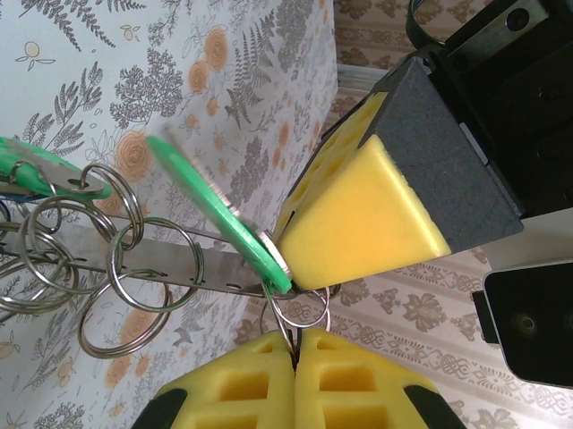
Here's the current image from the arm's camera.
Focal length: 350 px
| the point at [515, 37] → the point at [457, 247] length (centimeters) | 6.8 |
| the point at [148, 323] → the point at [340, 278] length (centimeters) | 33.6 |
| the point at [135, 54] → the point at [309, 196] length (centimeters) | 23.9 |
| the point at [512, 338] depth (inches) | 5.2 |
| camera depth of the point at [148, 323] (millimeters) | 366 |
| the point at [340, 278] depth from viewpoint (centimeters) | 8.9 |
